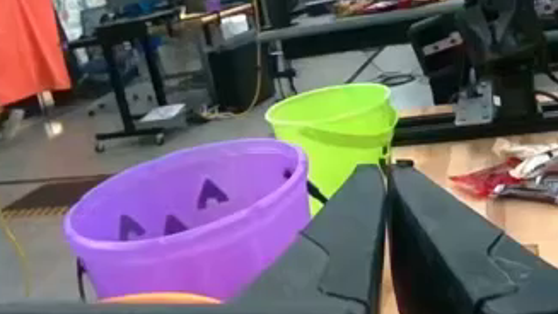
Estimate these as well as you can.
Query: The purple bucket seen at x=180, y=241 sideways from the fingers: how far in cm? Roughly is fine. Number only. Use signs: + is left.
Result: 10
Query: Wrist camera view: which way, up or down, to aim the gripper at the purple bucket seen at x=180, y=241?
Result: down
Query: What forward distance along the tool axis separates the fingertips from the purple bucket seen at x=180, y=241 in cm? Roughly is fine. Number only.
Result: 16
